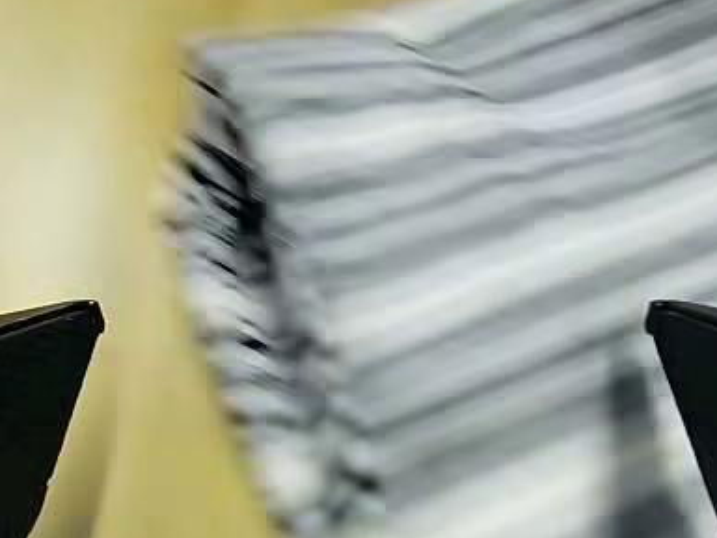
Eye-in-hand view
| foreground pick, the spot at pixel (635,25) vs the spot at pixel (272,488) | The spot at pixel (272,488). |
| the spot at pixel (27,373) depth from viewpoint | 8.0 centimeters. |
| the spot at pixel (686,112) or the spot at pixel (542,365) in front | The spot at pixel (542,365). |
| more distant: the spot at pixel (578,496) or the spot at pixel (665,90) | The spot at pixel (665,90). |
| distance from the spot at pixel (27,373) to the spot at pixel (578,496) | 9.1 centimeters. |
